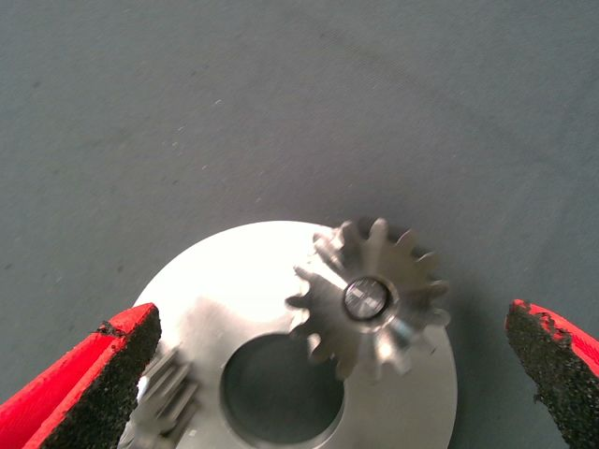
Q: Please report the distance between the lens and the point at (335, 56). Use millimeters.
A: about 142 millimeters
Q: How far away from the viewer does the silver-grey gear at (369, 297) sit (millimeters)?
A: about 107 millimeters
Q: What's the depth to the point at (86, 249) (millimeters)?
A: about 148 millimeters
Q: I'd like the distance from the camera to the point at (124, 147). Use millimeters.
A: about 146 millimeters
Q: camera to the point at (499, 65) distance pls
Use millimeters.
A: about 139 millimeters
Q: Check if the point at (418, 187) is closer to camera than the point at (98, 348). True or false?
A: false
